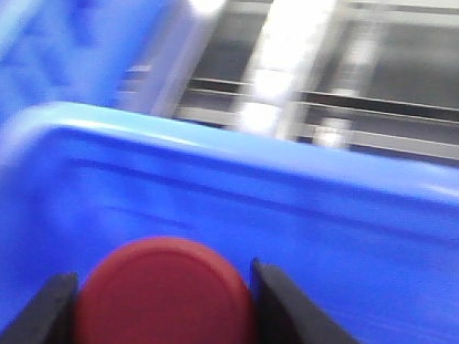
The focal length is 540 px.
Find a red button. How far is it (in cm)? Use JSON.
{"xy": [165, 326], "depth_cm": 9.8}
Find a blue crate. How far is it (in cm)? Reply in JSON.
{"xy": [396, 243], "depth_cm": 23.1}
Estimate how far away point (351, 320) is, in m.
0.323
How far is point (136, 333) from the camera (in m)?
0.098
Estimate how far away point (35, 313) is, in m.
0.094
